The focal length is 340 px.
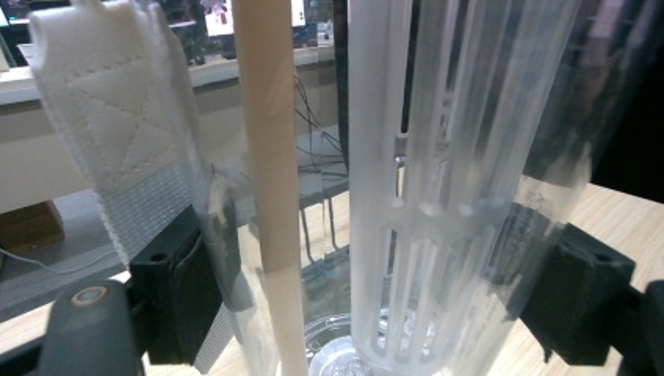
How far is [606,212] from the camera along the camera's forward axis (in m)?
0.38

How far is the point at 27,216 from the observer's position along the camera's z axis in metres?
1.51

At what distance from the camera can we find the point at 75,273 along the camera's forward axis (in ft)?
4.52

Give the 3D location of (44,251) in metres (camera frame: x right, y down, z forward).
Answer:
(-1.289, 0.289, 1.515)

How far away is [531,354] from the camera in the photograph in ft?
0.79

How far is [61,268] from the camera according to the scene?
4.619ft

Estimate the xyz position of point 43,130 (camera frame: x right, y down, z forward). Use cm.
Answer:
(-103.2, -20.3, 120.7)

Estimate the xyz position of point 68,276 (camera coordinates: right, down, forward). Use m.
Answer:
(-1.062, 0.361, 1.360)

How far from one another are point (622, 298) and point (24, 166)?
164.8cm

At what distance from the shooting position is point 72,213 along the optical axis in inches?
70.89

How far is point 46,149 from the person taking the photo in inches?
48.53

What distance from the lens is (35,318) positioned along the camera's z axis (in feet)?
1.03

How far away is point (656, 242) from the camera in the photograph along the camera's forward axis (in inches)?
13.10
